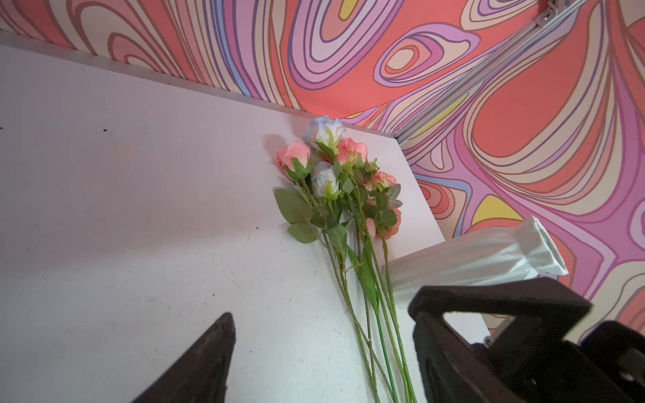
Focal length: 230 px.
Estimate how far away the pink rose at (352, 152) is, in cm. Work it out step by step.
Actual size ≈ 5.4 cm
Opposite edges: (352, 139), (352, 165)
Size in the image = 165 − 139 = 26 px
Depth = focal length × actual size / size in the image = 230 × 5.4 / 26 = 47.8 cm
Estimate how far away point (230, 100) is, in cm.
39.6
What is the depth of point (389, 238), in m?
0.447
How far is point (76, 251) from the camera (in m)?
0.202
